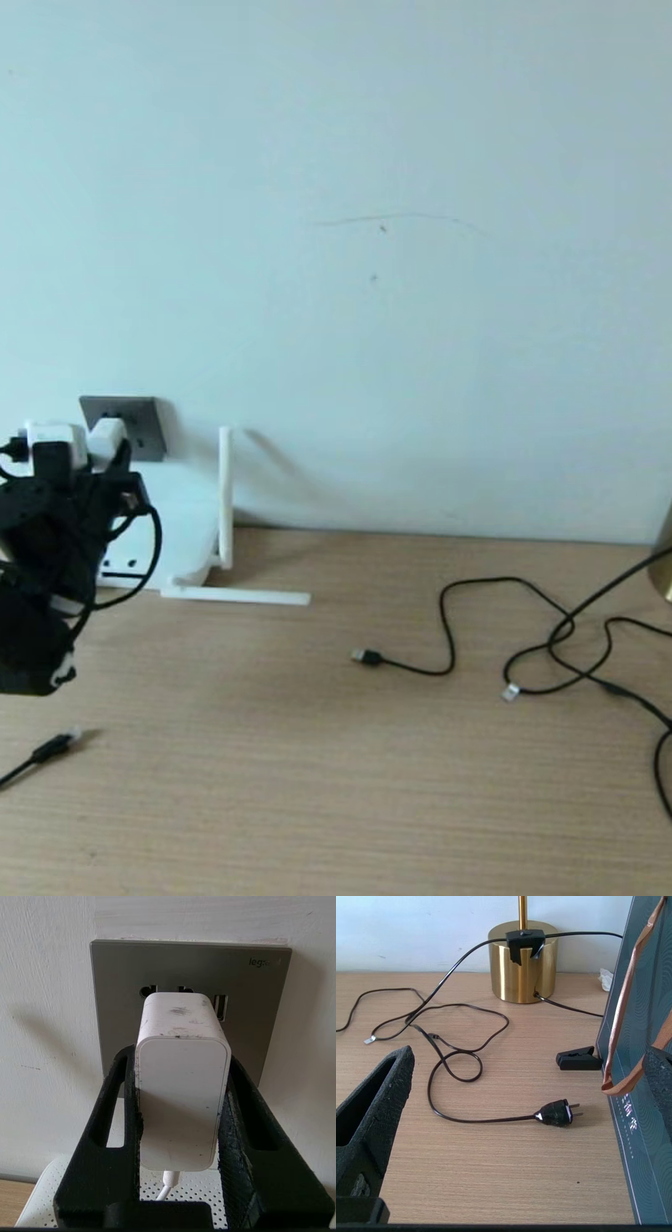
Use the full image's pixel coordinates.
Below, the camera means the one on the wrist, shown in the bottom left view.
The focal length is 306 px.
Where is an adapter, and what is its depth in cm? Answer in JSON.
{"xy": [182, 1084], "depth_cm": 10.0}
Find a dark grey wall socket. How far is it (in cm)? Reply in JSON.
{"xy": [191, 967], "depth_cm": 12.6}
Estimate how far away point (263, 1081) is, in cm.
15.6
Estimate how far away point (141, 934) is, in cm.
12.9
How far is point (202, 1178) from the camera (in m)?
0.197
